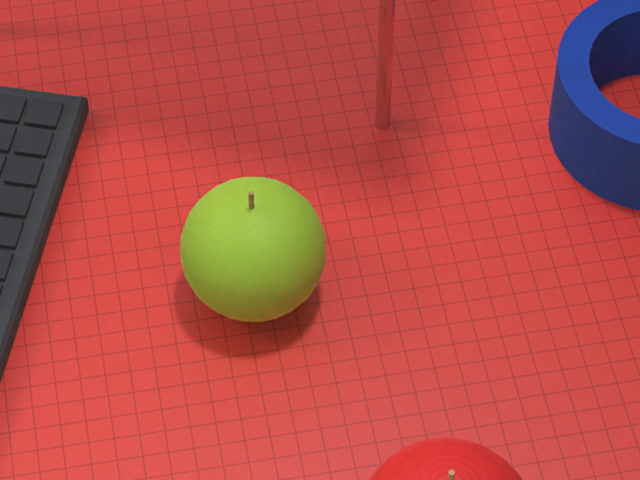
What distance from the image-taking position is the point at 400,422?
89.2 cm

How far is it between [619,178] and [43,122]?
284 millimetres

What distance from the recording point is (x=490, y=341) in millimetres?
919

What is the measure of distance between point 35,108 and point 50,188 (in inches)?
1.98

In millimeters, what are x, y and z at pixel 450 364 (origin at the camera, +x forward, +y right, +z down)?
(911, 60, 57)

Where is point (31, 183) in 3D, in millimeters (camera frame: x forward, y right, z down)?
(954, -139, -27)

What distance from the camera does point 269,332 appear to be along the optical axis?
3.024ft

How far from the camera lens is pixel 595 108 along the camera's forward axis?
943 millimetres

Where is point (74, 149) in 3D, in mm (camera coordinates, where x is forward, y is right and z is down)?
(982, -122, -45)

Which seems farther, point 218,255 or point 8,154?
point 8,154

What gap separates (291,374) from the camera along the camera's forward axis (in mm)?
907

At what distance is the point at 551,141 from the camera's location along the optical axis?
99.2 centimetres

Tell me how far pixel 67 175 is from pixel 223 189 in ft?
0.36

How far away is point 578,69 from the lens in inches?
37.72

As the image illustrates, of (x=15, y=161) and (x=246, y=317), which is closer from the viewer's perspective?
(x=246, y=317)

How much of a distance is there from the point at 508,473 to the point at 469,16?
32.1 cm

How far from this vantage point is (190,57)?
3.371ft

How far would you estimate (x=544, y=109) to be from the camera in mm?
1006

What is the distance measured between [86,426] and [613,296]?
255 mm

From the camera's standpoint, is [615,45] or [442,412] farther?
[615,45]

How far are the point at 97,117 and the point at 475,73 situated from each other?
0.20 meters
